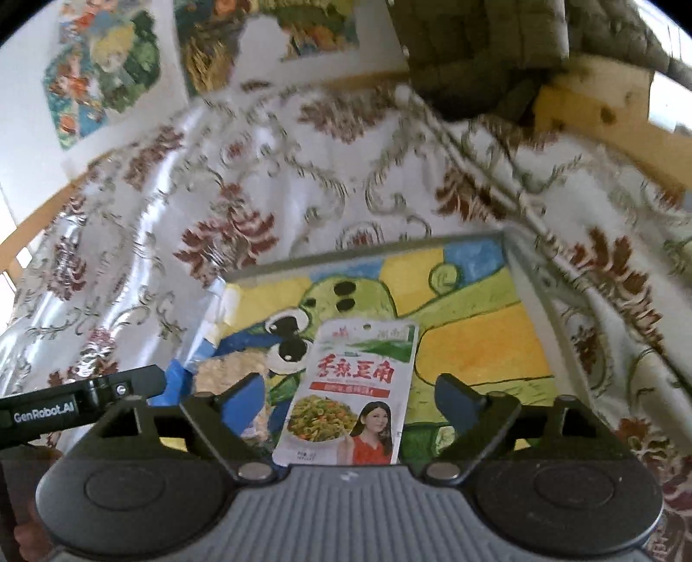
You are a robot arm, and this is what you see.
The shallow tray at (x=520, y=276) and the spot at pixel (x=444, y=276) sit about 3.1 inches from each other.
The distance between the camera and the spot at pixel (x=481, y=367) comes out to 9.6 inches.
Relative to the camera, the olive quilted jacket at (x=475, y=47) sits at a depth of 16.5 inches.
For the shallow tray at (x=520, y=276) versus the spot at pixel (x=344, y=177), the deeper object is the spot at pixel (x=344, y=177).
